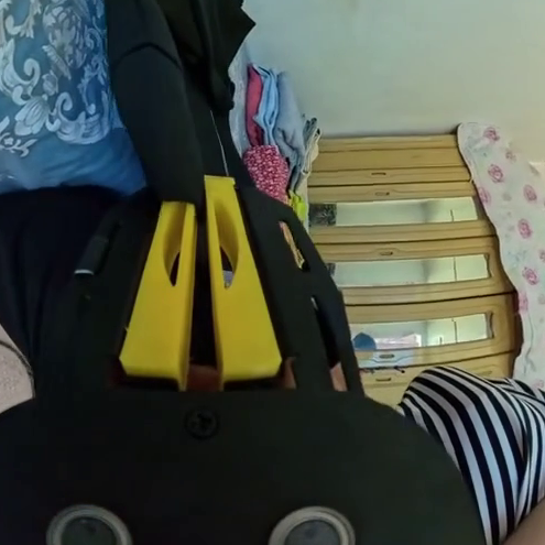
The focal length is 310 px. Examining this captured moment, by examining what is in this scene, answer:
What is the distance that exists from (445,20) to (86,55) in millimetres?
1634

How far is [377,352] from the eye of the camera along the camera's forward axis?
1985 millimetres

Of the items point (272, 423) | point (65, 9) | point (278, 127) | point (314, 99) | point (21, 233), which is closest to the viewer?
point (272, 423)

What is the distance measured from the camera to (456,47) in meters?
1.221

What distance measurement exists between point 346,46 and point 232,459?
170.1 centimetres

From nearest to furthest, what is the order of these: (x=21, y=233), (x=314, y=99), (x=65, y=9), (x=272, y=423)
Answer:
(x=272, y=423) < (x=65, y=9) < (x=21, y=233) < (x=314, y=99)

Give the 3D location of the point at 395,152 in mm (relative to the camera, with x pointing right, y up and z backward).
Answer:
(923, 801, -2055)

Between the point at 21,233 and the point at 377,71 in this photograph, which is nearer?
the point at 21,233

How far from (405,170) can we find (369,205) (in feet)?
1.220

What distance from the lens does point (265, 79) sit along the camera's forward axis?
118.1 centimetres

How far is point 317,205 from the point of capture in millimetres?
2112

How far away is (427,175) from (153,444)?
2.363m

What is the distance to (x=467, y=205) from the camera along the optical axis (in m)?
2.010

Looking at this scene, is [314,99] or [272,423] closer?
[272,423]

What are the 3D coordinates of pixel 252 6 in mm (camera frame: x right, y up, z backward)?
(-26, 1115, -988)

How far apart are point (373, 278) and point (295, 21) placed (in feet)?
5.193

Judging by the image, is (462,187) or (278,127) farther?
(462,187)

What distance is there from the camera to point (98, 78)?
262 mm

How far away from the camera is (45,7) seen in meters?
0.156

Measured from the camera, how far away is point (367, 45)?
125.3 cm

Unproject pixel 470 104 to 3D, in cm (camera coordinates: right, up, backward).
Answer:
(142.7, 100.8, -170.3)

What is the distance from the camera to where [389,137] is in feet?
6.930

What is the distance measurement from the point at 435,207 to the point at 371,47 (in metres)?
1.188
